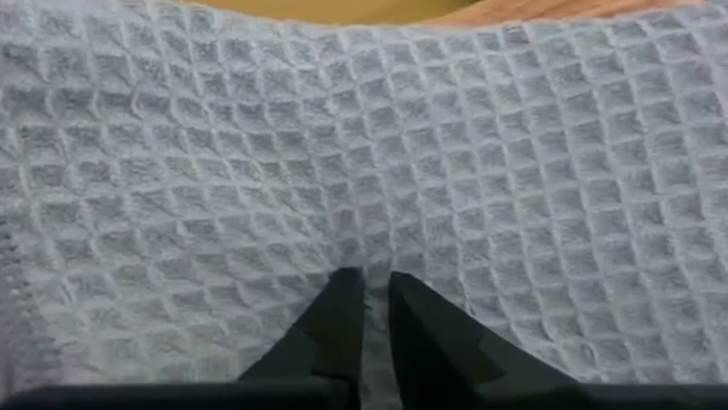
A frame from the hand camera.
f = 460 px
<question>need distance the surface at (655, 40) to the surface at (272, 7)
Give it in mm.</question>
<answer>Straight line: 118 millimeters.</answer>
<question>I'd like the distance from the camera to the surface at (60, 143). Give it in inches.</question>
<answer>Somewhere near 3.1 inches.</answer>
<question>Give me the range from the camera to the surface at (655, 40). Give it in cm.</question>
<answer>10.7 centimeters.</answer>
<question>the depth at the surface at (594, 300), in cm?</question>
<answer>About 10.7 centimeters.</answer>
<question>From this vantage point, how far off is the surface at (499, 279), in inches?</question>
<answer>Roughly 4.2 inches from the viewpoint.</answer>
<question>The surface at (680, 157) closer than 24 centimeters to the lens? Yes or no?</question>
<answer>Yes</answer>
